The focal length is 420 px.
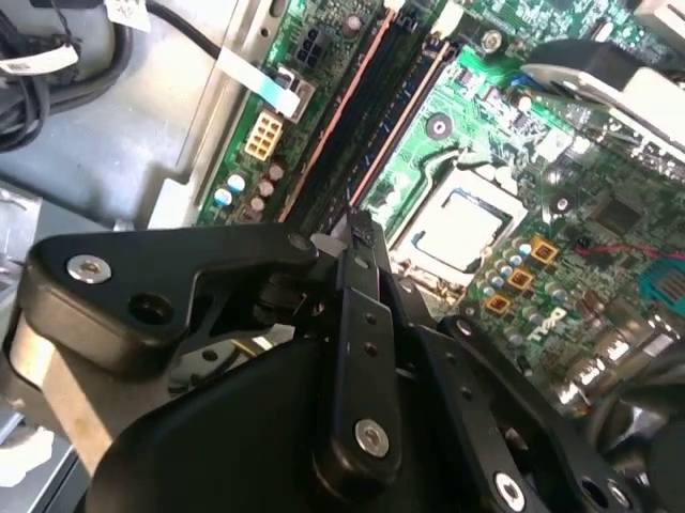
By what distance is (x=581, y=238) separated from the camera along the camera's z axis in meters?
0.215

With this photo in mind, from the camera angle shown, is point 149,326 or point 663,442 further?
point 663,442

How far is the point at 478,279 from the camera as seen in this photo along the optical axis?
22.7 centimetres

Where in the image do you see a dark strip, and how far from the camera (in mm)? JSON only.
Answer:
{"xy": [368, 106], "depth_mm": 183}

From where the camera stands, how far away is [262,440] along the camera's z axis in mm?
62

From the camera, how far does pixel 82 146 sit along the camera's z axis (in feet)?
0.695

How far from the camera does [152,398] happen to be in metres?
0.066

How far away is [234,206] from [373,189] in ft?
0.223

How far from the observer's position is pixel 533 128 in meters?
0.192

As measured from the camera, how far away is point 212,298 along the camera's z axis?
0.093 meters

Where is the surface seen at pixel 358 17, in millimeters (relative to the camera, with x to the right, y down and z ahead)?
(6, -91, 161)

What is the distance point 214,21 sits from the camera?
185mm

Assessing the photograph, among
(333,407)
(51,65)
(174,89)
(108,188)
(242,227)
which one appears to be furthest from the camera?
(108,188)

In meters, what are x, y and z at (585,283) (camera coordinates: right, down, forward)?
(0.135, 0.016, 0.232)

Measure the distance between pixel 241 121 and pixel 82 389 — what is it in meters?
0.149

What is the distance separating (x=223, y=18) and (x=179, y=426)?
182mm

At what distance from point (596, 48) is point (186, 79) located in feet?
0.546

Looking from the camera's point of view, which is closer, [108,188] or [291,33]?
[291,33]
